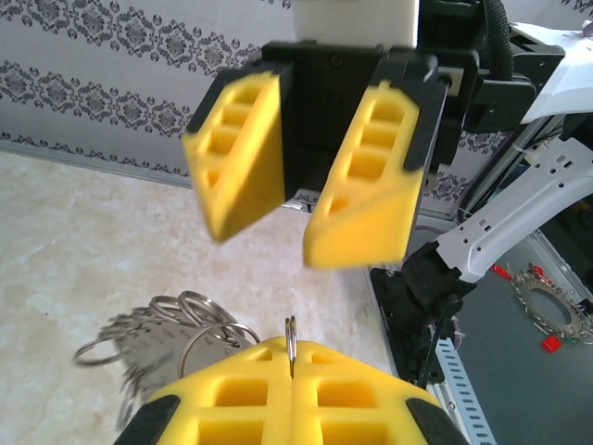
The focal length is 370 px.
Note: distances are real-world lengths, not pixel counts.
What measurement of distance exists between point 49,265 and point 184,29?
39.1cm

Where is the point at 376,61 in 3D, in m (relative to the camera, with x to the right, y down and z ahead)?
(0.033, -0.062, 0.138)

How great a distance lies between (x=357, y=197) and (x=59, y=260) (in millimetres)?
488

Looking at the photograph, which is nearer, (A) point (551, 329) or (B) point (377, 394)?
(B) point (377, 394)

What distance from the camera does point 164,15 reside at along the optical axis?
538mm

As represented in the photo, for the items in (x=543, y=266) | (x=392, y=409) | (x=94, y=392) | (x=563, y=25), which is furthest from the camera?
(x=543, y=266)

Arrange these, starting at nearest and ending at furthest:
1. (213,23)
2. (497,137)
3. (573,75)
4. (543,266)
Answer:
(573,75)
(213,23)
(497,137)
(543,266)

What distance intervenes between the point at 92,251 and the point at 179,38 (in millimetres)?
347

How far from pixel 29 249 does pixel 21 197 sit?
0.102m

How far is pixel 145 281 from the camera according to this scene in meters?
0.487

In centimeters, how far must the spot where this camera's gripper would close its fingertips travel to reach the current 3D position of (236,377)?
2.6

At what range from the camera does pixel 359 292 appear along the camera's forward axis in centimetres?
59.7

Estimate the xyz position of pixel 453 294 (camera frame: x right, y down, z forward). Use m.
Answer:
(0.216, 0.091, 0.480)

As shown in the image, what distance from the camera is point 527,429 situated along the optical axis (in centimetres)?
50.9

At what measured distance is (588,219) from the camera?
2951mm

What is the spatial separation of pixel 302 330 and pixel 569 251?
9.616 ft

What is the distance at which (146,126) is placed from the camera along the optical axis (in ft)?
2.156

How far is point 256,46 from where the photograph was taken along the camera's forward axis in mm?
578

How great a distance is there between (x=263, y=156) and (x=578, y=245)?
3.428 meters

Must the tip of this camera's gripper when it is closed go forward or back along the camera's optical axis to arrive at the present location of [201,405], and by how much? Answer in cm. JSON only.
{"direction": "back", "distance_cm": 3.2}

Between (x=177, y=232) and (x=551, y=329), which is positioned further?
(x=551, y=329)

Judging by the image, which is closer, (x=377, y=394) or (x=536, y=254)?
(x=377, y=394)

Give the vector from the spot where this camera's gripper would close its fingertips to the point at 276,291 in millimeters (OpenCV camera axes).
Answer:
(-21, 64, 451)

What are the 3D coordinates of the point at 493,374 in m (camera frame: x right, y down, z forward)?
(0.316, 0.231, 0.561)

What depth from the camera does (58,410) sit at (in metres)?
0.354

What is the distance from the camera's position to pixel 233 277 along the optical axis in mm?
538

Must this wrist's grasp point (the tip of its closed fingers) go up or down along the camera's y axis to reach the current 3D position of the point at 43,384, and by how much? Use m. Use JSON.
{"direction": "down", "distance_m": 0.127}
